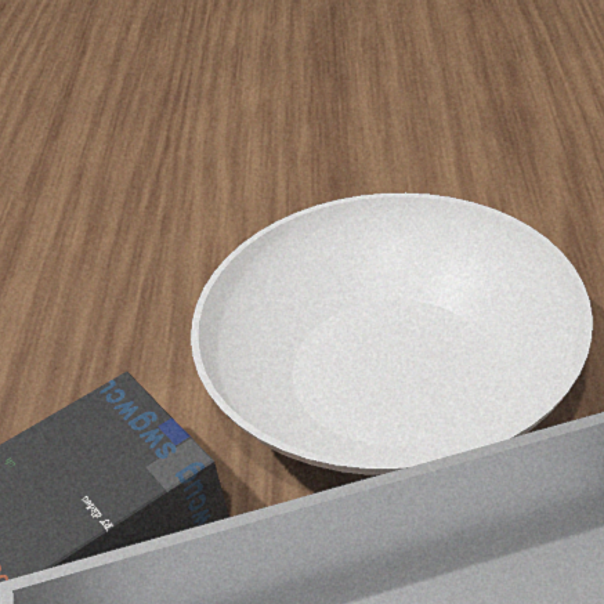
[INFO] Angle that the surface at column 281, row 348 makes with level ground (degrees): 31
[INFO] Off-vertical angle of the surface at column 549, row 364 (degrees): 49
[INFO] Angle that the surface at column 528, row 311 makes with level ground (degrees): 38
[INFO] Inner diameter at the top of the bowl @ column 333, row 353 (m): 0.172
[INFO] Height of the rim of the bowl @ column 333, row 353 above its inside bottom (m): 0.036
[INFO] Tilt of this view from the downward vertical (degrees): 48
